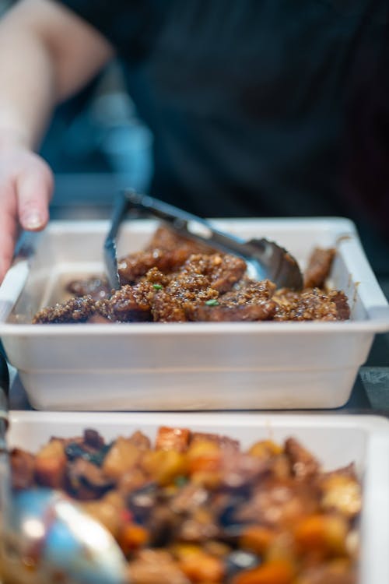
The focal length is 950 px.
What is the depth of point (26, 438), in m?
0.583
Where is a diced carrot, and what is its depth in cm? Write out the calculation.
Location: (321, 533)
Edge pixels: (294, 533), (346, 534)
Size in pixels = √((346 - 294)² + (534 - 533)²) = 52 px
Actual size ≈ 2.7 cm
Depth = focal length × actual size / size in pixels = 950 × 2.7 / 52 = 49.3 cm
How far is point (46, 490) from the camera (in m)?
0.512
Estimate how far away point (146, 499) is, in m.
0.507
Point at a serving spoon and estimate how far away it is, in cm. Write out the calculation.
Location: (204, 232)
Edge pixels: (112, 216), (299, 268)
Size in pixels = √((299 - 112)² + (268 - 216)²) = 194 px
Actual size ≈ 15.0 cm
Depth = focal length × actual size / size in pixels = 950 × 15.0 / 194 = 73.5 cm
